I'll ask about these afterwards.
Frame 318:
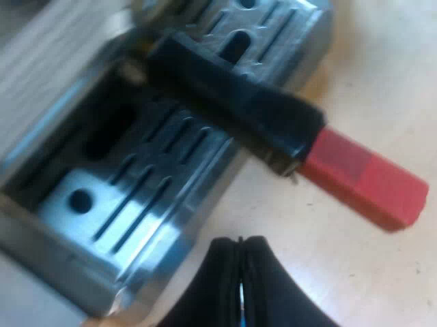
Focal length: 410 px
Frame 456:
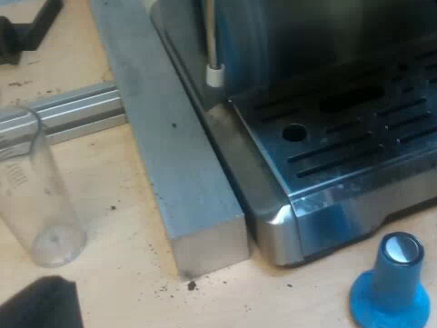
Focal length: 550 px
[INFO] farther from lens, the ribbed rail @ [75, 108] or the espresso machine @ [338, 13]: The ribbed rail.
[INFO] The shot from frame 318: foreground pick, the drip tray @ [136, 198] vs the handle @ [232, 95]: The handle.
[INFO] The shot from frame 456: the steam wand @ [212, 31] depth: 385 mm.
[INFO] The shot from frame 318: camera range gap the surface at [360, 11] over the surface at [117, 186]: 141 mm.
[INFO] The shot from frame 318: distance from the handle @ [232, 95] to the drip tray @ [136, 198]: 155 mm.
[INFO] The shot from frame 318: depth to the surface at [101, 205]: 293 mm.
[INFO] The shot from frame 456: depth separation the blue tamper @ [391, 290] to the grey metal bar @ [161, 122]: 114 mm.
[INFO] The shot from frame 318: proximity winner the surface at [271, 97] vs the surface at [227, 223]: The surface at [271, 97].
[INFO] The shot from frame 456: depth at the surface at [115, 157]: 484 mm.
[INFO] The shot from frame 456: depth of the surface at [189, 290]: 381 mm.
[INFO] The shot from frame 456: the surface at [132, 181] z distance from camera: 461 mm.
